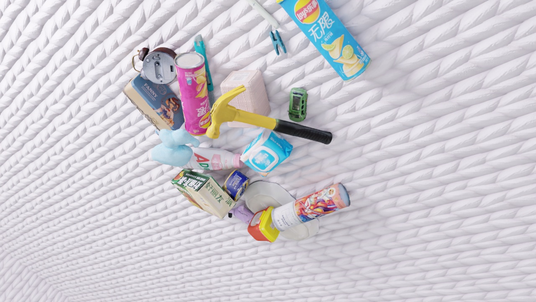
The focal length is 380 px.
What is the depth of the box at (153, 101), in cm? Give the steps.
Edge pixels: (133, 78), (180, 127)
True span parallel to the image plane: about 17.7 cm
Span in pixels = sqrt((180 - 133)^2 + (127 - 78)^2) = 68 px
Distance = focal length * true span / span in pixels = 380 * 17.7 / 68 = 98.9 cm
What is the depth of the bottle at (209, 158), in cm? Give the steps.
Edge pixels: (182, 166), (242, 166)
True span parallel to the image plane: about 17.1 cm
Span in pixels = 242 - 182 = 60 px
Distance = focal length * true span / span in pixels = 380 * 17.1 / 60 = 108.3 cm
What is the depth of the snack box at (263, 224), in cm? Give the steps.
Edge pixels: (270, 206), (270, 242)
True span parallel to the image plane: about 10.6 cm
Span in pixels = 242 - 206 = 36 px
Distance = focal length * true span / span in pixels = 380 * 10.6 / 36 = 111.9 cm
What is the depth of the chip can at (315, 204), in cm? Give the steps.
Edge pixels: (272, 221), (347, 192)
True span parallel to the image plane: about 22.2 cm
Span in pixels = sqrt((347 - 272)^2 + (221 - 192)^2) = 80 px
Distance = focal length * true span / span in pixels = 380 * 22.2 / 80 = 105.5 cm
